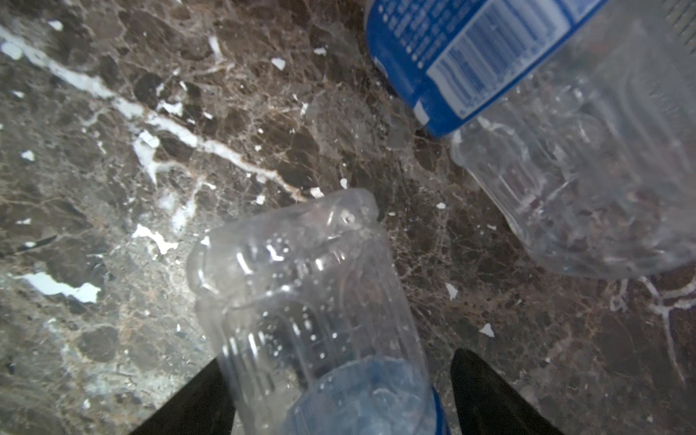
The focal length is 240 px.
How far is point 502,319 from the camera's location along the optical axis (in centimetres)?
12.8

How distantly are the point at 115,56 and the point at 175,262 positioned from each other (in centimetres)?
8.9

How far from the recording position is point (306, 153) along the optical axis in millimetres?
116

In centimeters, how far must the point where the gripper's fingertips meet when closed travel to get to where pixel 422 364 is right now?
5.1

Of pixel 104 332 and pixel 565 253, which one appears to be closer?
pixel 565 253

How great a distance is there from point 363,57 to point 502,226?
105 millimetres

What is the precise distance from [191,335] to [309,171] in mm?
91

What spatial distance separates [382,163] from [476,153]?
0.045m

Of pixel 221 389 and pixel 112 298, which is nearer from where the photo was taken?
pixel 221 389

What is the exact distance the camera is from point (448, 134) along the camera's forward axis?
8.7 cm

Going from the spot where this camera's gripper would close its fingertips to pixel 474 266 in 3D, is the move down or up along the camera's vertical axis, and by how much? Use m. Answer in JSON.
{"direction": "up", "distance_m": 0.030}

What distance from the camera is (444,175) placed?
0.122 m

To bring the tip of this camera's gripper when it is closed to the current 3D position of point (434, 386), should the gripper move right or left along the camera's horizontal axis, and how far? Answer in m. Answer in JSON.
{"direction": "right", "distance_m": 0.047}

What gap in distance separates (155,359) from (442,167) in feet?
0.530

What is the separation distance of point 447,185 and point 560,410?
0.131 metres

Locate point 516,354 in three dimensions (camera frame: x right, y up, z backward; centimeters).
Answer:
(9.1, -6.5, -12.9)

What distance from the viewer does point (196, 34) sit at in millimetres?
110

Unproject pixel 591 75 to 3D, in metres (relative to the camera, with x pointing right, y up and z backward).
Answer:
(0.064, 0.036, -0.063)

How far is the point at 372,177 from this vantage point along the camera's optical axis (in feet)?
0.391

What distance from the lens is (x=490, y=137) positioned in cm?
7.7

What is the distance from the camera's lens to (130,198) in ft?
0.360

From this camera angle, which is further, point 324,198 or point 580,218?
point 324,198

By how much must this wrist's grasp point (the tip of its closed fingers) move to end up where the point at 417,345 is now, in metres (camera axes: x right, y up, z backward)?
(0.037, -0.007, -0.028)

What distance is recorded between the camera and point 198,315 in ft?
0.373

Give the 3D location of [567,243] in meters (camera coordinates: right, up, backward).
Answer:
(0.076, -0.006, -0.083)
